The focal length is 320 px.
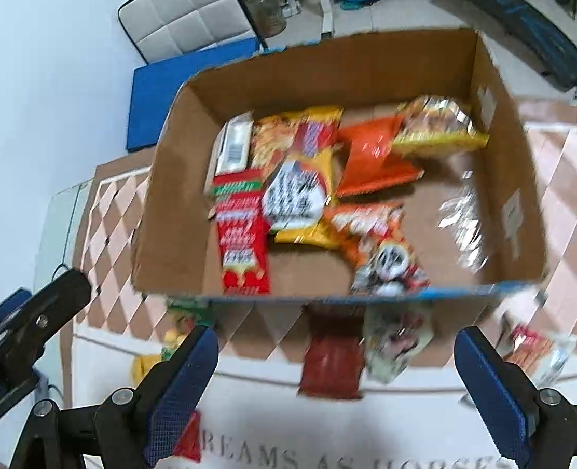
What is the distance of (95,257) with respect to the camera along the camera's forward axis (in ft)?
1.433

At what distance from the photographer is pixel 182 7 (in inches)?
29.45

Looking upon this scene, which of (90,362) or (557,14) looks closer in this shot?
(90,362)

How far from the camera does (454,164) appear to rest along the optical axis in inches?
12.66

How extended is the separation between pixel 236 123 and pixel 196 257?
14.8 cm

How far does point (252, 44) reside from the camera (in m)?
0.791

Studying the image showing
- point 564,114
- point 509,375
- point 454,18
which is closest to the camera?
point 509,375

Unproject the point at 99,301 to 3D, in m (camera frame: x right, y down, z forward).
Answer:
(-0.281, 0.094, 0.406)

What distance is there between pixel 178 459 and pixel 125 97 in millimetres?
962

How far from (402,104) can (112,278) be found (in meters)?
0.453

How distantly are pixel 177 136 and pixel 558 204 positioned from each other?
432 mm

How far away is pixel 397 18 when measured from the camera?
1352 mm

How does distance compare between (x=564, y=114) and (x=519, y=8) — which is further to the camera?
(x=519, y=8)

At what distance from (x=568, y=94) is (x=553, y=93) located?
0.086 meters

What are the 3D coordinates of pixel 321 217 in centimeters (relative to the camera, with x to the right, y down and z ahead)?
(3.2, -1.7, 31.7)

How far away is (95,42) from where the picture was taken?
695 millimetres

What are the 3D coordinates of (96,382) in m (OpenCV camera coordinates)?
(-0.284, 0.205, 0.366)

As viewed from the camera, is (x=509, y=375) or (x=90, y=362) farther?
(x=90, y=362)

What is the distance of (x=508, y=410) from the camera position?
0.060m

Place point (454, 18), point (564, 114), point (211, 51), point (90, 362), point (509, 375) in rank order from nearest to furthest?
point (509, 375)
point (564, 114)
point (90, 362)
point (211, 51)
point (454, 18)

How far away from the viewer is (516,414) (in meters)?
0.056

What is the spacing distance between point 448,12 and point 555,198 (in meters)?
1.605

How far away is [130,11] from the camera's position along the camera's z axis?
0.740 meters
